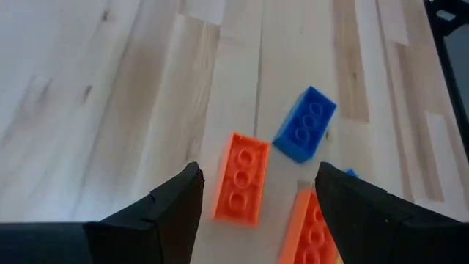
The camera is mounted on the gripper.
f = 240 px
So in this frame, is the gripper off to the right or the left of the blue rectangular plastic block @ (305,122)?
a. right b. left

b.

what vertical direction in the picture gets the gripper away from the orange rectangular plastic block @ (240,177), down or up?
a. up b. down

a.

moving the gripper 300 millimeters forward: do the fingertips end up past the blue rectangular plastic block @ (305,122)?
a. Yes b. No

a.

To place the blue rectangular plastic block @ (305,122) at the orange rectangular plastic block @ (240,177), would a person move it down or up in the picture?
a. down b. up

a.

